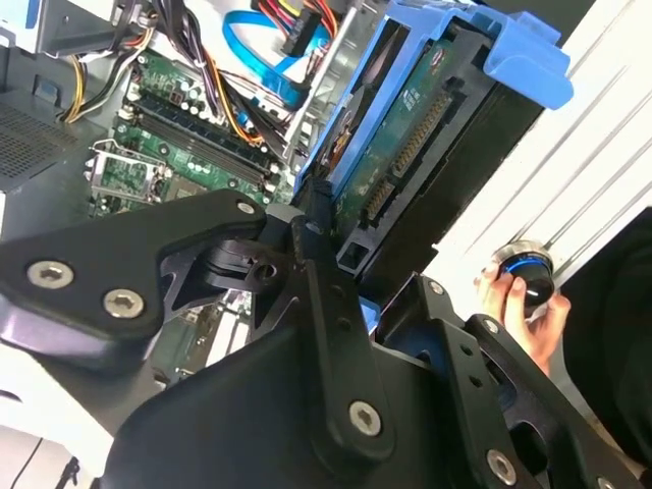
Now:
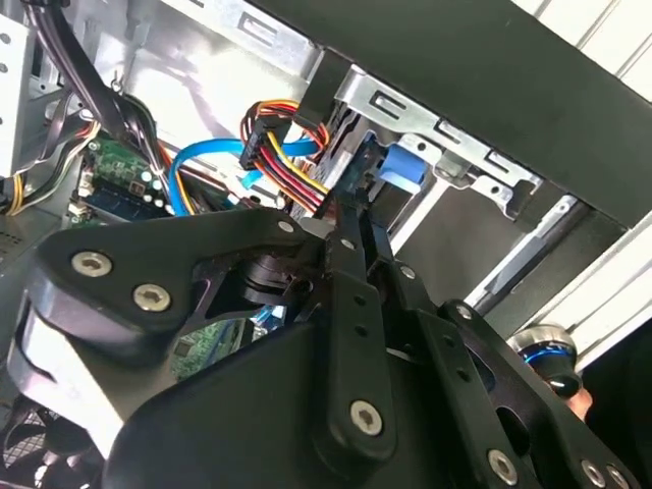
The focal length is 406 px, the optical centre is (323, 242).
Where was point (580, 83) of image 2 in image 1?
out of view
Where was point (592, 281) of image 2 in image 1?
[564, 197]
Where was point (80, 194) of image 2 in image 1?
[130, 99]
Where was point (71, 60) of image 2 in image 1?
out of view
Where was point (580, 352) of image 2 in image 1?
[556, 268]
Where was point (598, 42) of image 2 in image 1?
out of view
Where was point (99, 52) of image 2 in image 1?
out of view
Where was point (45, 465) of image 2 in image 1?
hidden
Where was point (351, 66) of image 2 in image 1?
out of view
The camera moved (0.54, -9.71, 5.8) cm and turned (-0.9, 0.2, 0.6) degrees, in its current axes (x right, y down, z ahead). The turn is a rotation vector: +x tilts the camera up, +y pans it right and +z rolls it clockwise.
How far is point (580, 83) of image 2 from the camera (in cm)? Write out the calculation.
Same point in image 1: out of view, so can't triangulate
Depth ≈ 12.4 cm
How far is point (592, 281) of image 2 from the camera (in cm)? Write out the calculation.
Same point in image 1: (564, 197)
Lens distortion: small
Without the rotation = (564, 197) rotated by (0.9, -0.2, -0.6) degrees = (562, 188)
Parallax in y = 188 − 281 = -93 px
Pixels from centre = 188 − 242 = -54 px
Depth = (focal length × move down − pixels from centre × move ahead) / parallax = (406 × (-9.71) − (-54) × 5.8) / (-93) = (-3942.26 − (-313.2)) / (-93) = -3629.06 / (-93) = 39.0 cm
